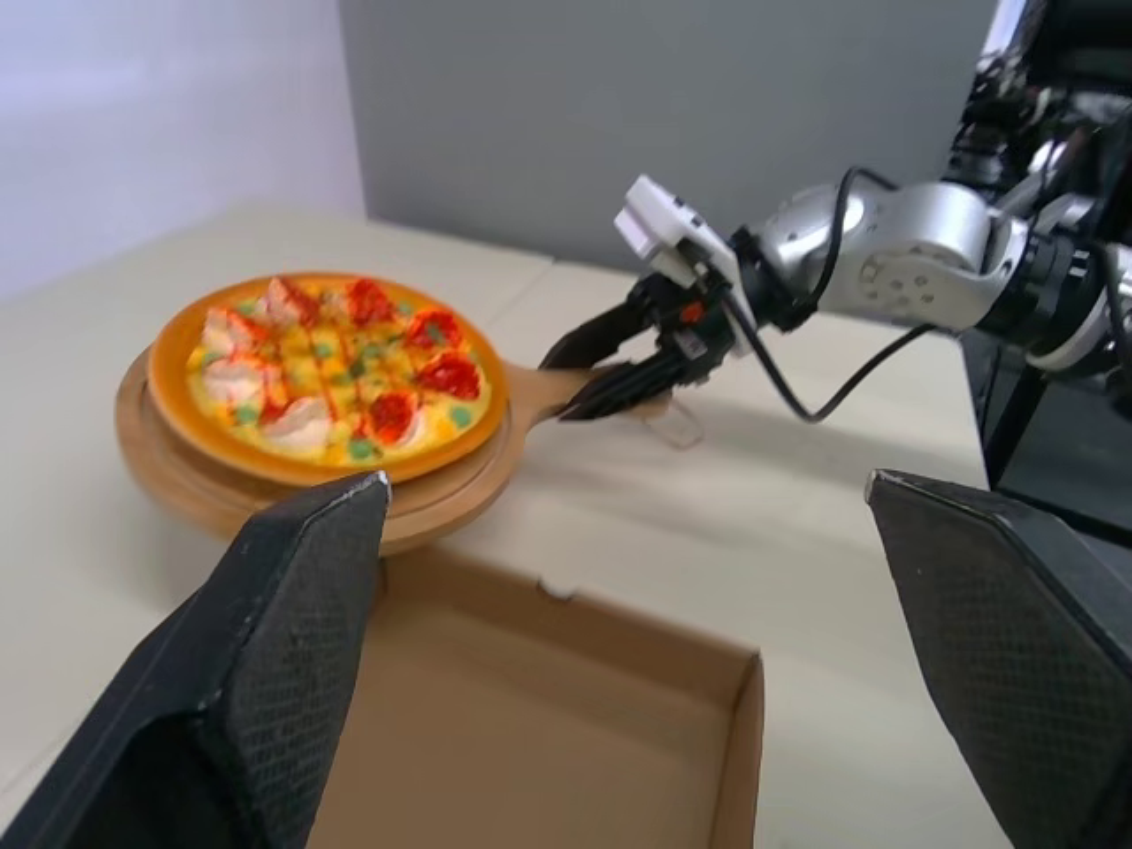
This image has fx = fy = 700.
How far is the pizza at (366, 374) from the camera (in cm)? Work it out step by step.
Actual span: about 13.7 cm
Edges: (188, 365), (489, 381)
Span in the image = sqrt((489 - 188)^2 + (381 - 365)^2) = 301 px
Distance = focal length * actual span / span in the image = 700 * 13.7 / 301 = 31.9 cm
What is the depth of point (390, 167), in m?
0.847
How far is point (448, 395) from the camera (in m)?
0.335
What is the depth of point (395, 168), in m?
0.846
